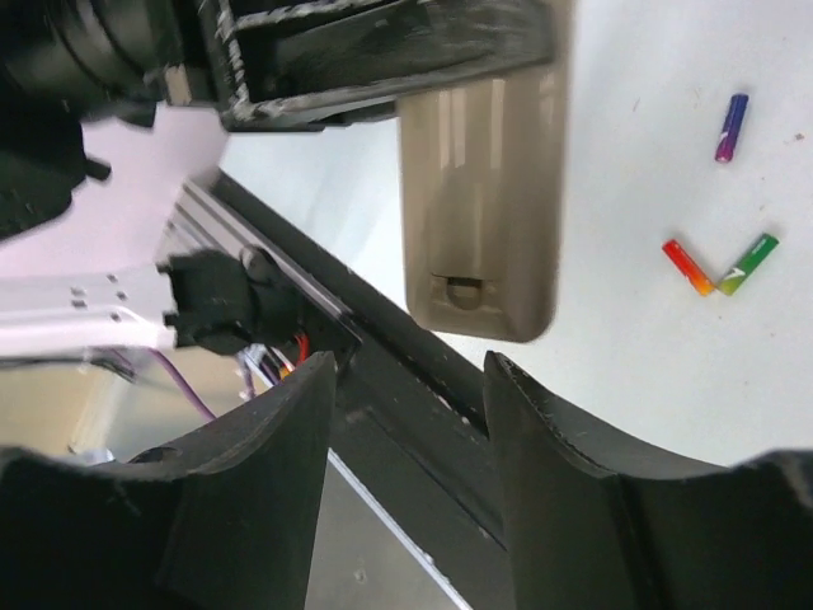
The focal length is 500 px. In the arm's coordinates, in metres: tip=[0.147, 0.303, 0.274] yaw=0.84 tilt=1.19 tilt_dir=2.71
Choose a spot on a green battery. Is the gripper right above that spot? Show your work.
Green battery: at (757, 253)
Where the gripper would land: (629, 388)
Offset right in the picture ≈ 0.087 m
Offset up in the picture ≈ 0.082 m
Picture right, in the arm's axes = (cos(yaw), sin(yaw)) = (cos(0.84), sin(0.84)) = (0.667, 0.745)
Picture up, in the arm's axes = (-sin(yaw), cos(yaw)) = (-0.745, 0.667)
Move = offset right · picture right + offset up · picture up = 0.087 · (0.667, 0.745) + 0.082 · (-0.745, 0.667) = (-0.003, 0.120) m
Target = tip + move = (0.147, 0.303) + (-0.003, 0.120) = (0.144, 0.423) m
Distance to move = √((-0.003)² + 0.120²) = 0.120 m
Lined up (within 0.02 m)? 0.120 ≥ 0.02, so no
